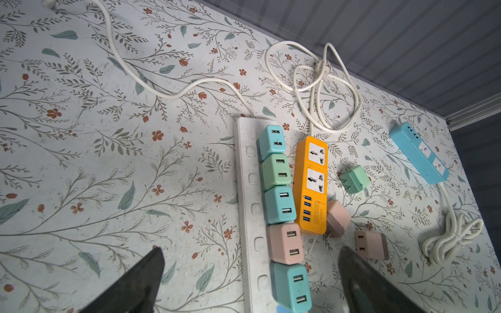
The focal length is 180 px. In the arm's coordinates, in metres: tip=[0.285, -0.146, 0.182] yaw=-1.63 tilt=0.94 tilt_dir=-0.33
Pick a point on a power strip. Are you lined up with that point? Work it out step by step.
Power strip: at (260, 302)
Spot straight below the gripper: (208, 246)
Offset right in the image ≈ 0.063 m
Offset up in the image ≈ -0.057 m
Image right, in the arm's axes = (cos(yaw), sin(yaw)) = (cos(-1.63), sin(-1.63)) = (-0.059, -0.998)
Image up, in the arm's axes = (-sin(yaw), cos(yaw)) = (0.998, -0.059)
Move = offset right × image right + offset up × image up = 0.063 × (-0.059, -0.998) + (-0.057) × (0.998, -0.059) = (-0.061, -0.060) m
Goal = tip + move = (0.285, -0.146) + (-0.061, -0.060) = (0.224, -0.206) m
Distance to move = √((-0.061)² + (-0.060)²) = 0.086 m
Lined up (within 0.02 m)? 0.086 ≥ 0.02, so no
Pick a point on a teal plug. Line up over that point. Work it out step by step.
Teal plug: at (355, 180)
Spot straight below the gripper: (208, 246)
Offset right in the image ≈ 0.264 m
Offset up in the image ≈ 0.103 m
Image right, in the arm's axes = (cos(yaw), sin(yaw)) = (cos(-1.63), sin(-1.63)) = (-0.059, -0.998)
Image up, in the arm's axes = (-sin(yaw), cos(yaw)) = (0.998, -0.059)
Move = offset right × image right + offset up × image up = 0.264 × (-0.059, -0.998) + 0.103 × (0.998, -0.059) = (0.087, -0.270) m
Goal = tip + move = (0.285, -0.146) + (0.087, -0.270) = (0.372, -0.416) m
Distance to move = √(0.087² + (-0.270)²) = 0.284 m
Lined up to begin with (within 0.02 m)? 0.284 ≥ 0.02, so no
